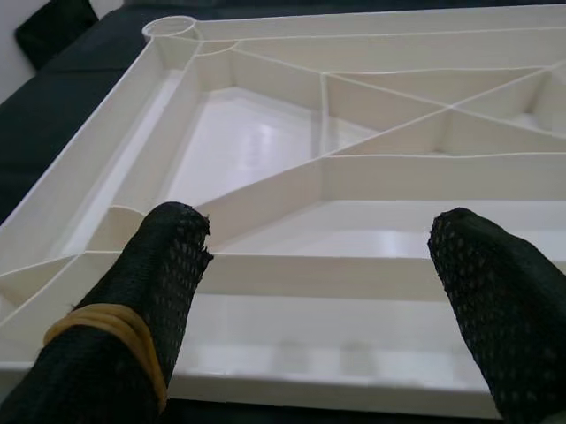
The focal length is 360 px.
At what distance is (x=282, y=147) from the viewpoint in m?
0.25

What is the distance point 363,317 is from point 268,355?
48 millimetres

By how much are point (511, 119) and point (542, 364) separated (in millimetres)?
253

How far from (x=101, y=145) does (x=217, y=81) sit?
0.12m

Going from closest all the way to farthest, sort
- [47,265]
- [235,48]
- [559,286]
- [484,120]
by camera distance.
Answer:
[559,286] → [47,265] → [484,120] → [235,48]

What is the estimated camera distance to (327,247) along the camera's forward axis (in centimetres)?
19.2

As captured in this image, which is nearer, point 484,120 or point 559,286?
point 559,286

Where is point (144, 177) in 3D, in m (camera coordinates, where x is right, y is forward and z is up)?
(-0.085, 0.215, 0.016)

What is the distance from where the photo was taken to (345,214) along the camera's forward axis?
0.21 metres

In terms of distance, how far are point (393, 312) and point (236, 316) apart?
75 millimetres

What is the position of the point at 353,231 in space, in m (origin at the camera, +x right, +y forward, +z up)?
(0.039, 0.200, -0.015)

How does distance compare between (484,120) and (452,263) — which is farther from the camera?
(484,120)

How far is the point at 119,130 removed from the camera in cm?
26.0

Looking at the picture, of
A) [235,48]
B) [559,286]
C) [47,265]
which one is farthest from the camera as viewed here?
[235,48]

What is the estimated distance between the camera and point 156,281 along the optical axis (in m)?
0.07

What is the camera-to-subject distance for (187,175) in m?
0.24

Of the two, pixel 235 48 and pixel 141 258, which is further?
pixel 235 48

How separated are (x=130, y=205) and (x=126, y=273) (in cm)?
14.5

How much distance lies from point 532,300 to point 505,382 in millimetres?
18

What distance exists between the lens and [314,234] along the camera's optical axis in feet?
0.65

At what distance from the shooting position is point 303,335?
0.16 m

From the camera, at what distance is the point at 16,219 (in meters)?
0.17

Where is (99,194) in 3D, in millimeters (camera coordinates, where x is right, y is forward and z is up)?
(-119, 228, 6)
